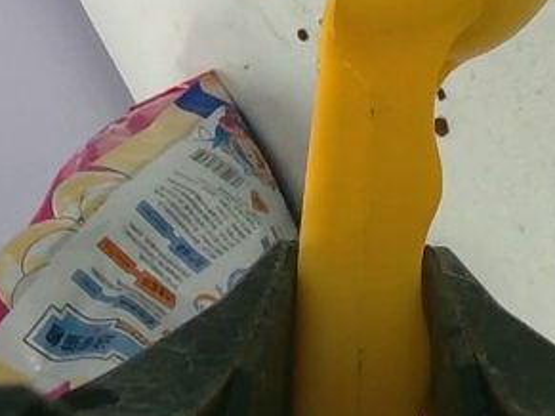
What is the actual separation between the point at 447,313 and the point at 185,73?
2.020 feet

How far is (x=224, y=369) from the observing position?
84 millimetres

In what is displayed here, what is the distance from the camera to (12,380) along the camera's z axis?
446 millimetres

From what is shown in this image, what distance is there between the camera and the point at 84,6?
91.2 cm

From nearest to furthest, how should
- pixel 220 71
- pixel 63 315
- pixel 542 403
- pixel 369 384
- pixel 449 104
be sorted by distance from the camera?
pixel 542 403, pixel 369 384, pixel 449 104, pixel 63 315, pixel 220 71

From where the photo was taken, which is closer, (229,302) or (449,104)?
(229,302)

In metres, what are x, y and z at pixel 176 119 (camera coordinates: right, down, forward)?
(-0.073, -0.066, 0.565)

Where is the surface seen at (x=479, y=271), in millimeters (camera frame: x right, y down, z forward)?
(109, 35, 397)

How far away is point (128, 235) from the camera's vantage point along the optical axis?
486mm

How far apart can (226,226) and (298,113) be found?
9.0 cm

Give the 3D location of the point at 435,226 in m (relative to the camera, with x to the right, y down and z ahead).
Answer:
(0.089, 0.010, 0.415)

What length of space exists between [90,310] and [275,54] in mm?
197

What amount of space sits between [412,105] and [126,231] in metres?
0.381

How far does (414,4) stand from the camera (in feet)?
0.406

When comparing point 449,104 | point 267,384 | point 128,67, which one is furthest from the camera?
point 128,67

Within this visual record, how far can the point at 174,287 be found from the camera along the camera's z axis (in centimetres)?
49.7

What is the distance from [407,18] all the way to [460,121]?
0.229 m

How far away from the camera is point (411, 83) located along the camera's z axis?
0.123m

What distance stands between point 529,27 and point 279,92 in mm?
267

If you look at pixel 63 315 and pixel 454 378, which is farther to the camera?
pixel 63 315

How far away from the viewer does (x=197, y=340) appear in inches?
3.72

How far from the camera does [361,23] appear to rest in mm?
124

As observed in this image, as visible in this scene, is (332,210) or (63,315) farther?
(63,315)
